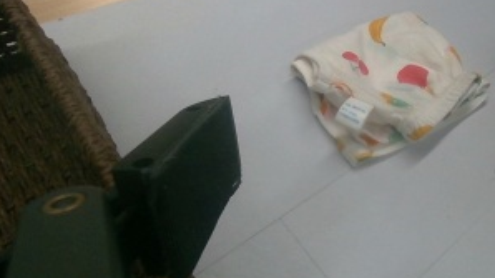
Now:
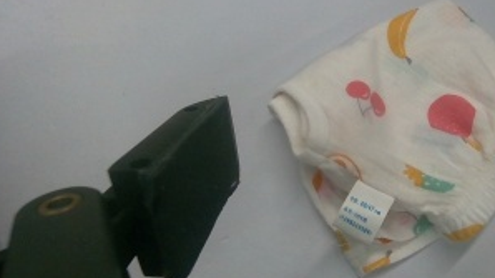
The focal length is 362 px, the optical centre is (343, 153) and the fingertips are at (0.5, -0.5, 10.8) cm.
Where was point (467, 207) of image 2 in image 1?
[421, 115]
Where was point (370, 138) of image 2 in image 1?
[358, 82]
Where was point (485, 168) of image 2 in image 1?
[434, 100]
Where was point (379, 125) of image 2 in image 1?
[364, 79]
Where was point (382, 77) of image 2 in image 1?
[366, 53]
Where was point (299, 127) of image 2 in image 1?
[312, 71]
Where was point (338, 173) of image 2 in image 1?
[337, 95]
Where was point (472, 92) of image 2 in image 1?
[427, 63]
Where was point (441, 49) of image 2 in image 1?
[405, 38]
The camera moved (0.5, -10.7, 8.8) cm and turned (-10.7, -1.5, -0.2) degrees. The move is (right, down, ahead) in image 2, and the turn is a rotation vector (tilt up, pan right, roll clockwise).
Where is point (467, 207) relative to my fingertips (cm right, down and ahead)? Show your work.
Same point in image 1: (421, 115)
Lens distortion: small
Without the rotation = (421, 115) rotated by (10.7, 1.5, 0.2) degrees = (434, 44)
Disparity in y = 44 - 207 = -163 px
Pixels from centre = 44 - 153 = -109 px
Depth = (focal length * move down - pixels from centre * move ahead) / disparity = (362 * (-10.7) - (-109) * 8.8) / (-163) = (-3873.4 - (-959.2)) / (-163) = -2914.2 / (-163) = 17.9 cm
Right of the camera = (x - centre x) * depth / focal length = (467 - 343) * 17.9 / 362 = 6.1 cm
Down from the camera = (y - centre y) * depth / focal length = (207 - 153) * 17.9 / 362 = 2.7 cm
Offset = (right, down, depth) - fingertips = (6.1, 2.7, 17.9) - (0.5, -0.5, 10.8) = (5.6, 3.2, 7.1) cm
Would the fingertips close on that exact spot? no
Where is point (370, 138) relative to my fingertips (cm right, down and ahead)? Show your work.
Same point in image 1: (358, 82)
Lens distortion: small
Without the rotation = (358, 82) rotated by (10.7, 1.5, 0.2) degrees = (369, 8)
Disparity in y = 8 - 138 = -130 px
Pixels from centre = 8 - 153 = -145 px
Depth = (focal length * move down - pixels from centre * move ahead) / disparity = (362 * (-10.7) - (-145) * 8.8) / (-130) = (-3873.4 - (-1276)) / (-130) = -2597.4 / (-130) = 20.0 cm
Right of the camera = (x - centre x) * depth / focal length = (370 - 343) * 20.0 / 362 = 1.5 cm
Down from the camera = (y - centre y) * depth / focal length = (138 - 153) * 20.0 / 362 = -0.8 cm
Offset = (right, down, depth) - fingertips = (1.5, -0.8, 20.0) - (0.5, -0.5, 10.8) = (1.0, -0.3, 9.2) cm
Would the fingertips close on that exact spot? no
